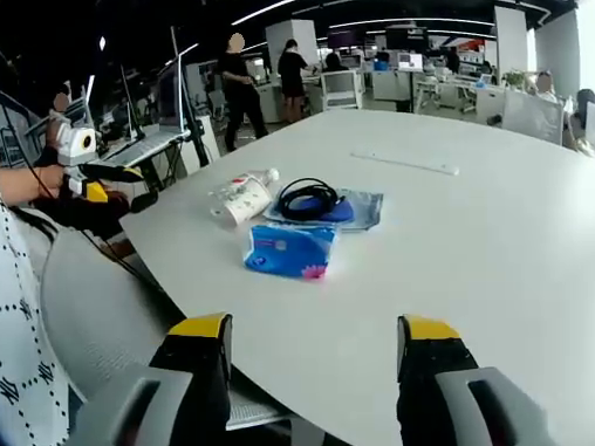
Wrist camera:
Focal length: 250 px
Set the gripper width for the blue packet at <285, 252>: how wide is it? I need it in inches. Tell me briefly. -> Something like 2.7 inches.
